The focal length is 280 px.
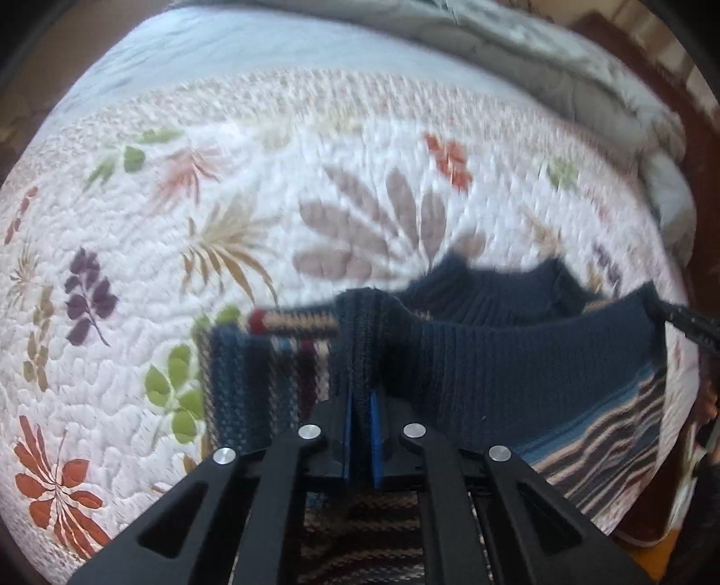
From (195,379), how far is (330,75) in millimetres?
436

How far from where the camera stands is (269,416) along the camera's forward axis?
0.426ft

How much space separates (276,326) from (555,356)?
193 mm

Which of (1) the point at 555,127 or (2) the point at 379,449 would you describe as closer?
(2) the point at 379,449

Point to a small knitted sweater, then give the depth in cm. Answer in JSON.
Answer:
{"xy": [518, 360], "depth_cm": 15.6}

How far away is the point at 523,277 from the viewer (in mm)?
218

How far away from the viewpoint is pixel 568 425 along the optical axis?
6.11 inches

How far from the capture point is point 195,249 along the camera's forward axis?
18.4 centimetres

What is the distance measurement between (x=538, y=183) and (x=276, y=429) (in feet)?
1.351

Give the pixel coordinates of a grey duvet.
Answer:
(584, 67)

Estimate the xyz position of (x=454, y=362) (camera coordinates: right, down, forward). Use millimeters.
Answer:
(53, 32, 148)

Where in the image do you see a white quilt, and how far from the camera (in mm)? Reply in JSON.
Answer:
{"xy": [224, 215], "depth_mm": 198}

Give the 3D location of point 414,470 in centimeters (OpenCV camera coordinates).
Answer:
(1.4, 4.4, 6.4)

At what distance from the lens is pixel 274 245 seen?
197mm

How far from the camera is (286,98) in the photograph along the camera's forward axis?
273mm

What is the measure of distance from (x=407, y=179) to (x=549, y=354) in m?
0.200

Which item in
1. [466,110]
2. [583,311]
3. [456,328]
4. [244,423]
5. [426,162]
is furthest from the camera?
[466,110]

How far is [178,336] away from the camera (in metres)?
0.161

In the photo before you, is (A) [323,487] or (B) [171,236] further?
(B) [171,236]

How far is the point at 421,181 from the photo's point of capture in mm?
249
